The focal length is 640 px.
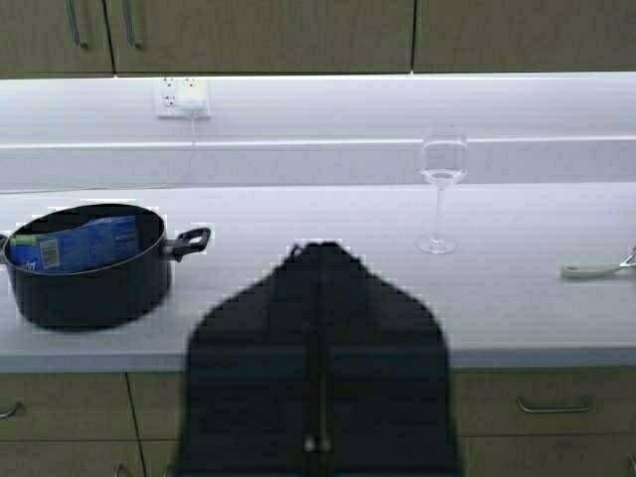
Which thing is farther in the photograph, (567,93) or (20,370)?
(567,93)

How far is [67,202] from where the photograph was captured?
1.176m

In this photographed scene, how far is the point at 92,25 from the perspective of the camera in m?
0.855

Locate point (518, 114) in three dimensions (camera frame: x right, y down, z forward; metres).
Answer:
(0.339, -0.206, 1.245)

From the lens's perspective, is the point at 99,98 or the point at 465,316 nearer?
the point at 465,316

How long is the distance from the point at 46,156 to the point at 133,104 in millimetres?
204

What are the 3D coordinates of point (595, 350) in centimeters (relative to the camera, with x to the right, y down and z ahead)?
(32.1, 16.6, 81.2)

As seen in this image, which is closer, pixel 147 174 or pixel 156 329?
pixel 156 329

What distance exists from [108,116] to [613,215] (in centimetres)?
97.7

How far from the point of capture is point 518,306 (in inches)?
35.62

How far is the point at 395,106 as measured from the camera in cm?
123.2

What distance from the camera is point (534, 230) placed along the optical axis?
1.116 metres

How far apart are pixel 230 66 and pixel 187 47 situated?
2.41 inches

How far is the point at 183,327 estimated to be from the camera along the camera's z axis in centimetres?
84.7

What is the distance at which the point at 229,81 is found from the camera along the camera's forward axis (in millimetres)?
1221

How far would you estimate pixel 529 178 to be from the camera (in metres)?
1.293

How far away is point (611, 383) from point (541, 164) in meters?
0.553

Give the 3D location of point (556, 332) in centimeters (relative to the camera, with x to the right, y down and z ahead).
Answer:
(28.1, 14.9, 84.7)

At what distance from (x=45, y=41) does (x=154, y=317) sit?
1.334ft

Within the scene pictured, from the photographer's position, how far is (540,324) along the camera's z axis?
2.834ft
